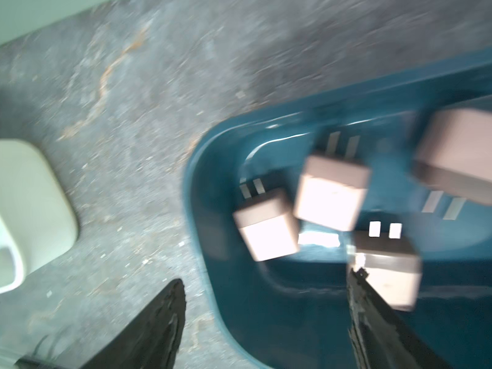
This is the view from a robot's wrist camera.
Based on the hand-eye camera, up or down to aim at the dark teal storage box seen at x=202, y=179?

Up.

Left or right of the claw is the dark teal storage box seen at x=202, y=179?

Left.

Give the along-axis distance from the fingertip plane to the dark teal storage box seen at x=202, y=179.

6.6 cm.

